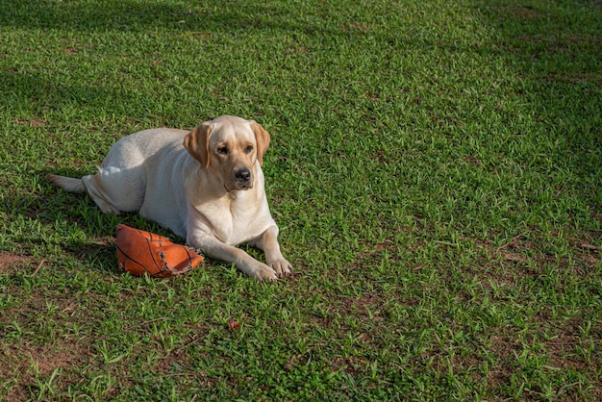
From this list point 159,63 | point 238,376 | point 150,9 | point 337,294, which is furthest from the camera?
point 150,9

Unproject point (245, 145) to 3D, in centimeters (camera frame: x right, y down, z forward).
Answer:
(-38, -38, 535)

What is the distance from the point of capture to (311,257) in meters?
5.59

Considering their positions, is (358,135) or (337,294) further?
(358,135)

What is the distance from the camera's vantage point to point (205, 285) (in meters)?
5.21

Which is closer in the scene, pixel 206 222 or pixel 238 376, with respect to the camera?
pixel 238 376

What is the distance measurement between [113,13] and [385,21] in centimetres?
364

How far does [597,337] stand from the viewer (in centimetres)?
480

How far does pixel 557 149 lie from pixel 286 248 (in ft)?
10.2

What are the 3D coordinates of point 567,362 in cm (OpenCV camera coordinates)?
(157, 95, 458)

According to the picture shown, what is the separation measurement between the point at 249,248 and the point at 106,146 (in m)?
2.21

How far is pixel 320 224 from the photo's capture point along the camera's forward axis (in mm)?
6012

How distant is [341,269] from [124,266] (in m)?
1.49

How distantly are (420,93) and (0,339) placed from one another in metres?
5.30

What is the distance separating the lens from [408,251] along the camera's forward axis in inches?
226

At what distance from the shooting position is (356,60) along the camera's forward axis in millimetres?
9211

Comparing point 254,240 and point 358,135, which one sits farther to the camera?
point 358,135

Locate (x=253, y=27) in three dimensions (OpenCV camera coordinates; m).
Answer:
(-0.62, -2.26, 10.16)

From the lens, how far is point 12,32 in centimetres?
982

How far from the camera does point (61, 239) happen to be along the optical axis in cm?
569

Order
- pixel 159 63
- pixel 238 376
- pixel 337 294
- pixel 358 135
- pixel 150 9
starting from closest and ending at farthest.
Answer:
pixel 238 376 → pixel 337 294 → pixel 358 135 → pixel 159 63 → pixel 150 9

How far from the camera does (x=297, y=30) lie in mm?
10094

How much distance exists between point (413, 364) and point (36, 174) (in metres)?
3.81
